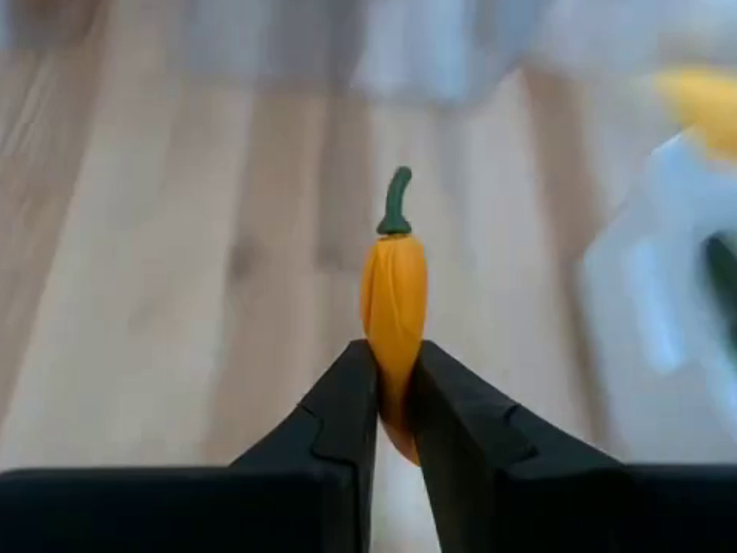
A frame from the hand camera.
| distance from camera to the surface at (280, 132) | 29.9 cm. |
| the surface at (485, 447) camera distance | 6.4 cm. |
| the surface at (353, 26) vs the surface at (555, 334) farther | The surface at (353, 26). |
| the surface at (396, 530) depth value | 21.0 cm. |
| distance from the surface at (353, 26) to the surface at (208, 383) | 26.3 cm. |
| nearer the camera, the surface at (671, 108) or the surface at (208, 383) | The surface at (208, 383). |
